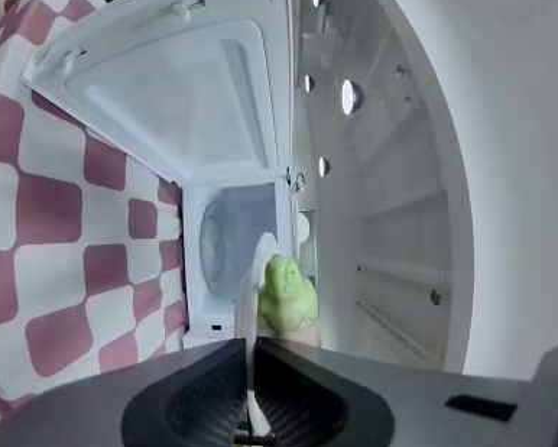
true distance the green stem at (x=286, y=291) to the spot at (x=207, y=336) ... 39.6 cm
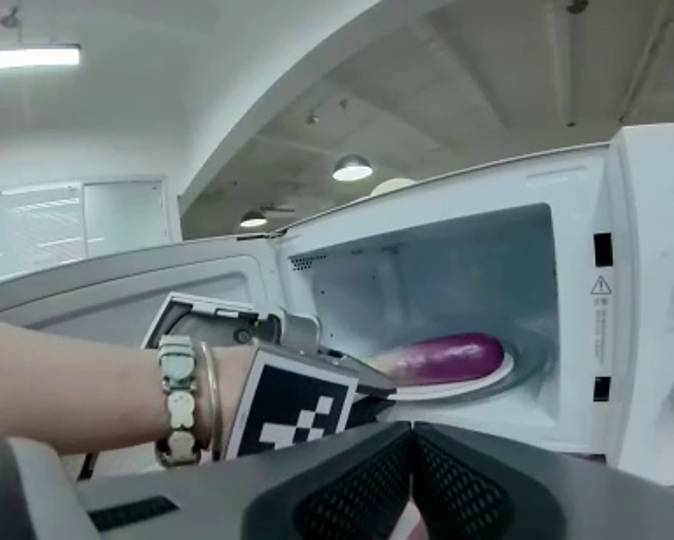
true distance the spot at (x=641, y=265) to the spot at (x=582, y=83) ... 447.2 cm
